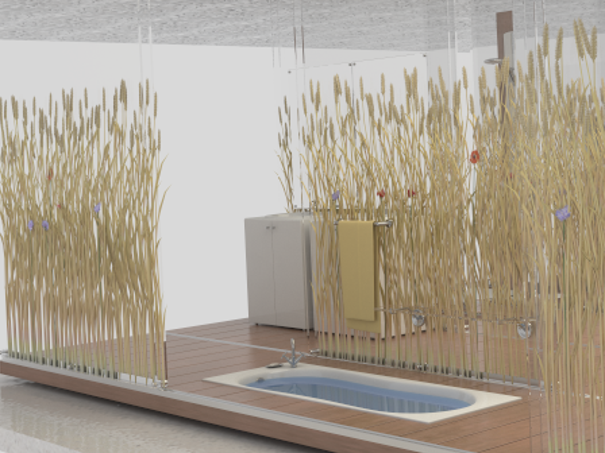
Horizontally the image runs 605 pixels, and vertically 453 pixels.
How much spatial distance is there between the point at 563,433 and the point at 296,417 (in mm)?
1580

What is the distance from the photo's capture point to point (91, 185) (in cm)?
695

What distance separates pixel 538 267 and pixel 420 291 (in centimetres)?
216

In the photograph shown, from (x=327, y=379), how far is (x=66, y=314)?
5.36ft

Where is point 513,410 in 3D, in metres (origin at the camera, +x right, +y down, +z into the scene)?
(1.00, 0.88, 5.83)

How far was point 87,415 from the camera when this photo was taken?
6784 mm

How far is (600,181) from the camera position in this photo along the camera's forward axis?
14.6ft

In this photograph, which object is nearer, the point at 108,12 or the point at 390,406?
the point at 390,406

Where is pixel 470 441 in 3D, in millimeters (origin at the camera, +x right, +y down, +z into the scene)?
(719, 924, 5254)

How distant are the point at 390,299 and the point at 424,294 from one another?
264 millimetres

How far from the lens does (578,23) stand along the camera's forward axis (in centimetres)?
445

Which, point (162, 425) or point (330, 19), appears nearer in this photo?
point (162, 425)

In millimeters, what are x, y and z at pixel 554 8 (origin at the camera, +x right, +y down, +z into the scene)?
(940, -817, 4523)

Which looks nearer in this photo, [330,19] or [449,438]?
[449,438]

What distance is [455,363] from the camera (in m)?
6.66

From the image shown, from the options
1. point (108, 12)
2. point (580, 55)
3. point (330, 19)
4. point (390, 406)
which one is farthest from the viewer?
point (330, 19)

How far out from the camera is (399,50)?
6.78 m

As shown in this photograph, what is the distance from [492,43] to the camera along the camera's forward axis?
6.30 m

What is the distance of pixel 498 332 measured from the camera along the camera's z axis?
6425 millimetres

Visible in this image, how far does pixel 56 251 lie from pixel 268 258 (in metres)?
1.97

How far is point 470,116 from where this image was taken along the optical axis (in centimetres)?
645

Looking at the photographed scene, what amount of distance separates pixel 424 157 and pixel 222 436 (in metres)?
1.90

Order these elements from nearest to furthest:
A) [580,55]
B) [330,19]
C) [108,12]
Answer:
[580,55] → [108,12] → [330,19]
